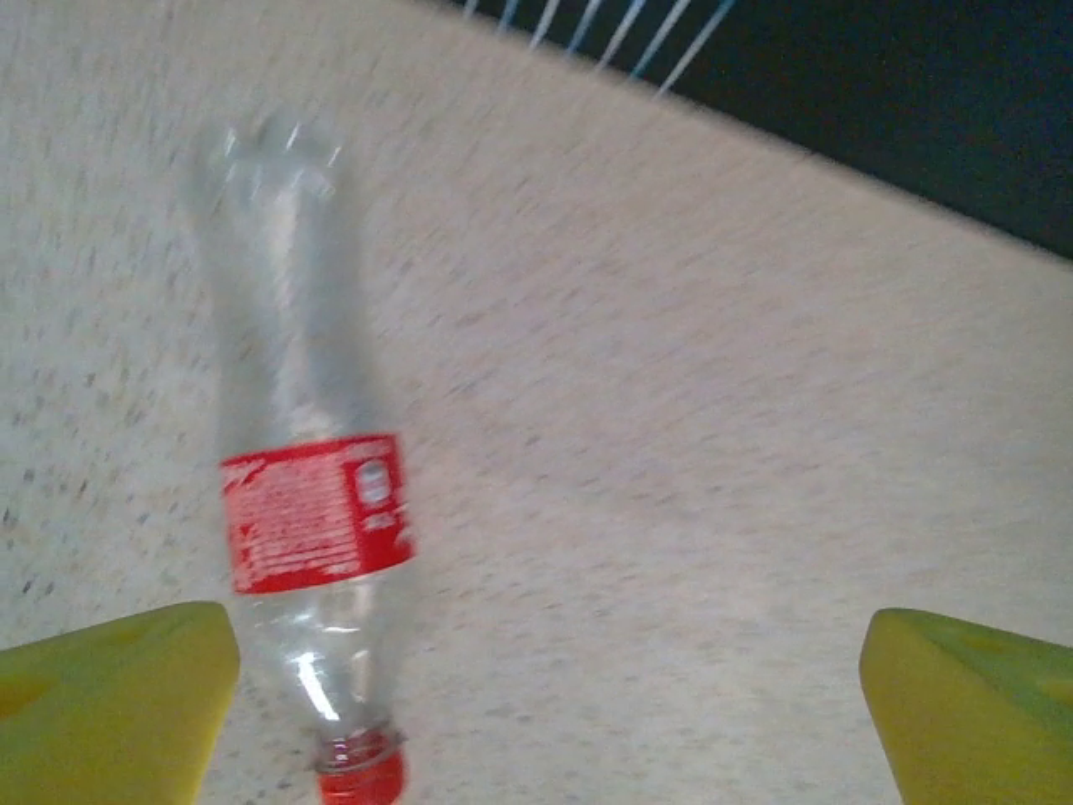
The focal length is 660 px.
> For a two-finger grasp, how wide is the red label near <314, 510> (millimetres)? Reply in plain English.
Edge to edge, the red label near <314, 510> spans 57 mm.
> how far away is the red label near <314, 510> from the camera in this shot
[millimetres] Reply in plain English.
Looking through the camera, the red label near <314, 510> is about 206 mm away.
